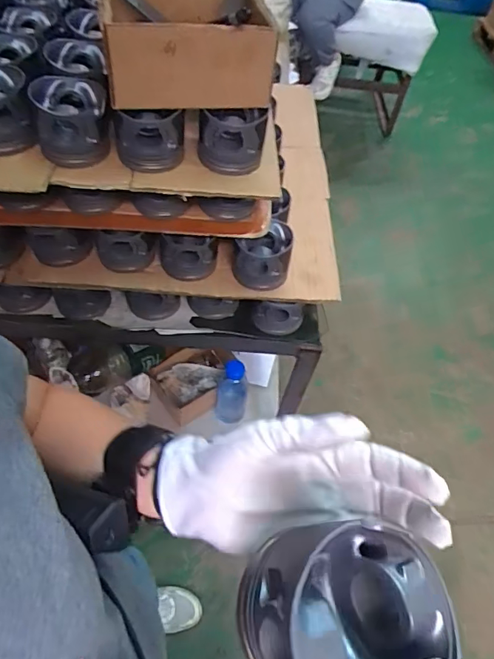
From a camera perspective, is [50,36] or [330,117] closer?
[50,36]

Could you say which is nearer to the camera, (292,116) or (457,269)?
(292,116)

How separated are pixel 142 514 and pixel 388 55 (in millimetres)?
2668

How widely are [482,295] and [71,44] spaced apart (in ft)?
6.06

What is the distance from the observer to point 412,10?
221.9 centimetres

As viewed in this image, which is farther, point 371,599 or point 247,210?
point 247,210

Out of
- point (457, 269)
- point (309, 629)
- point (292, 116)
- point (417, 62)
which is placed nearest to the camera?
point (309, 629)

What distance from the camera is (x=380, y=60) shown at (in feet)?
7.98

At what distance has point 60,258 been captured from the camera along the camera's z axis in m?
0.72

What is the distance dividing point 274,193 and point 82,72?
0.988ft

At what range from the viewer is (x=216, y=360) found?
1.24 m

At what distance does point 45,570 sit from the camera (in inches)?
9.54

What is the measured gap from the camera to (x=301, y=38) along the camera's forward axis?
219.7cm

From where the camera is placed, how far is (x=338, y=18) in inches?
84.76

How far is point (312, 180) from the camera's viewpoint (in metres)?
0.95

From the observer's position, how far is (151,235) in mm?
696

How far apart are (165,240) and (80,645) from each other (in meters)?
0.53

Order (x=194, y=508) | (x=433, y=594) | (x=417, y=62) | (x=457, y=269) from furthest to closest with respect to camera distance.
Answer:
(x=417, y=62) → (x=457, y=269) → (x=194, y=508) → (x=433, y=594)

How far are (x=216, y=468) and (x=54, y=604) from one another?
110 millimetres

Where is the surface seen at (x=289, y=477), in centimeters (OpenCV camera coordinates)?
(2.7, 9.2, 29.8)

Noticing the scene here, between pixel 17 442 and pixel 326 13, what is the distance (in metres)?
2.41

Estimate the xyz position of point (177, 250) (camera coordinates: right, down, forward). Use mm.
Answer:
(-102, -115, 698)

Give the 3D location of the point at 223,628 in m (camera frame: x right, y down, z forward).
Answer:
(-0.062, 0.772, 1.232)
